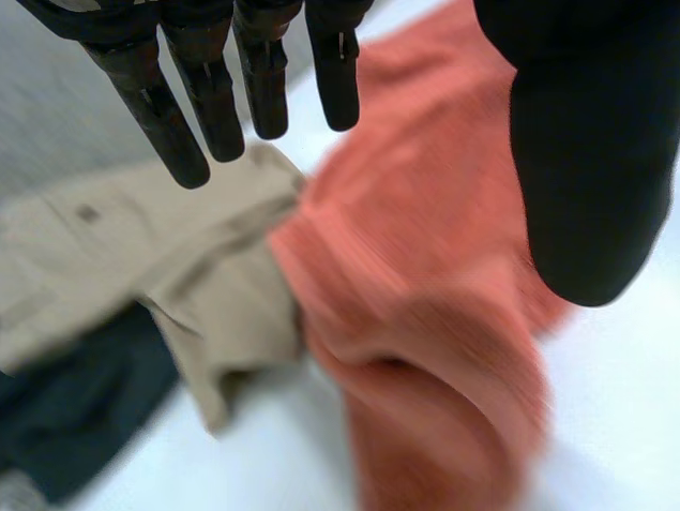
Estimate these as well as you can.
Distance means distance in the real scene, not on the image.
From the spot at (78, 281) to the spot at (35, 367) it is 0.078 metres.
The distance between the lens and the spot at (78, 281) is 0.375 metres.
The vector from the spot at (664, 359) to the spot at (341, 484) has a length of 0.194 metres.
